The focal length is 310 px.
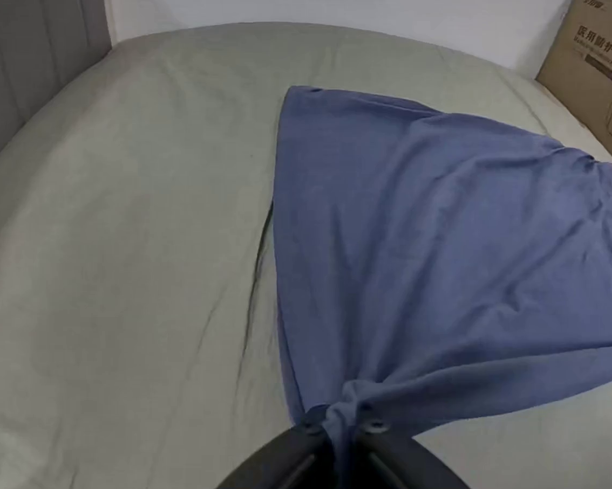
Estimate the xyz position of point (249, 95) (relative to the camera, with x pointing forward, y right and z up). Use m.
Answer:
(0.430, -0.088, 0.226)

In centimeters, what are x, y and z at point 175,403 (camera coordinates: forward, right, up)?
(17.2, -8.9, -10.1)

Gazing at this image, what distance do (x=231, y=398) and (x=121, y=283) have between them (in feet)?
0.440

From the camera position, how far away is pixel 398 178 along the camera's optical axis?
316mm

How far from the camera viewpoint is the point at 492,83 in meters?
0.639

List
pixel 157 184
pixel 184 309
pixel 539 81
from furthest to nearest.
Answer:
pixel 539 81
pixel 157 184
pixel 184 309

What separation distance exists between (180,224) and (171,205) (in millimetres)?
30

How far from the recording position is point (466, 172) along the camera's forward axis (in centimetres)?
32.8

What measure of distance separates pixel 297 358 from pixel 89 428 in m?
0.160

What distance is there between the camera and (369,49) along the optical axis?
2.125ft

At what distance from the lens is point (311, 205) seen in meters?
0.285

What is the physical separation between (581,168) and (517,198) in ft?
0.820

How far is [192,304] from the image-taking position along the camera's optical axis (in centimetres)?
21.9

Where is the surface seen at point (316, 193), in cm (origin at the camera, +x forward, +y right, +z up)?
(29.7, 1.0, 5.0)

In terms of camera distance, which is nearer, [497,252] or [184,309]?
[184,309]

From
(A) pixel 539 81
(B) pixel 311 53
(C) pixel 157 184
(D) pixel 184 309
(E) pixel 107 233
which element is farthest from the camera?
(A) pixel 539 81

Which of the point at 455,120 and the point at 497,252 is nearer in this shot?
the point at 497,252

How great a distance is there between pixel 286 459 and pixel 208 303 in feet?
0.548

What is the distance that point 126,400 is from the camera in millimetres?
169

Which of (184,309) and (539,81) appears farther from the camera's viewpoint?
(539,81)

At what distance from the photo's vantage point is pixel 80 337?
0.194m

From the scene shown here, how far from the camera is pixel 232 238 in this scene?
25.9cm

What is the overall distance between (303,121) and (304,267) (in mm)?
230
